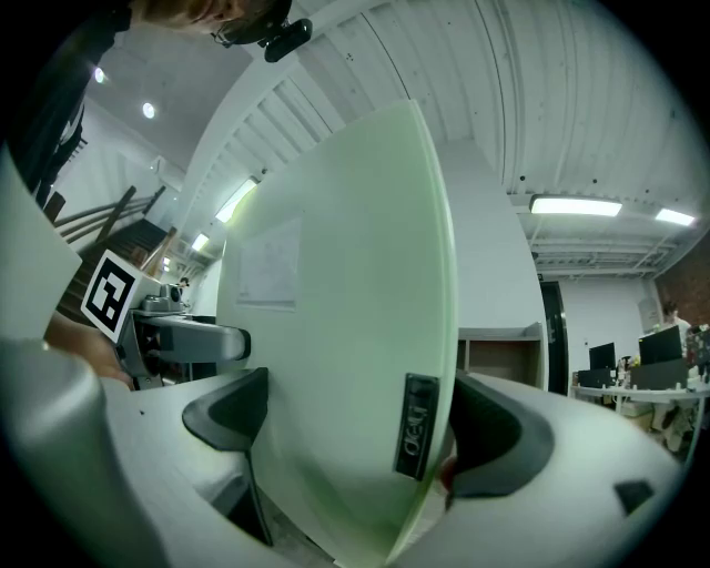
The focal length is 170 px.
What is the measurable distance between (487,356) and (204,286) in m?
5.504

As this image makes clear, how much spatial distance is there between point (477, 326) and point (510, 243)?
0.450 meters

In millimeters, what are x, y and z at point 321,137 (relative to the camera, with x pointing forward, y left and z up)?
(1332, 345, 1435)

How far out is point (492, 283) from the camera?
614mm

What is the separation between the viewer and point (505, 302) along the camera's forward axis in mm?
554

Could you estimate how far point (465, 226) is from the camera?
0.793 m

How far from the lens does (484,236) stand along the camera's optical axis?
2.344ft

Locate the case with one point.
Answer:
[344,365]

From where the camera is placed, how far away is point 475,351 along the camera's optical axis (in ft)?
1.751

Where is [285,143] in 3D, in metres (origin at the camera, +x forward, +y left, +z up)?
(1.414, 0.753, 1.485)

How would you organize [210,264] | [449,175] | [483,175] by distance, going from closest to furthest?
1. [483,175]
2. [449,175]
3. [210,264]

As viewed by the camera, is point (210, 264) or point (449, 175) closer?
point (449, 175)

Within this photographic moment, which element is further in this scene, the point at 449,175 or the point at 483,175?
the point at 449,175

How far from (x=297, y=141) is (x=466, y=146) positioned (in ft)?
5.336

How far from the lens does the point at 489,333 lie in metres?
0.533

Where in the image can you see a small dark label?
[417, 440]

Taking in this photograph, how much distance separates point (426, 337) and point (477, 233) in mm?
947

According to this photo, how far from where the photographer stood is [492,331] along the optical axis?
0.534 meters

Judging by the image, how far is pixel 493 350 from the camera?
502 millimetres
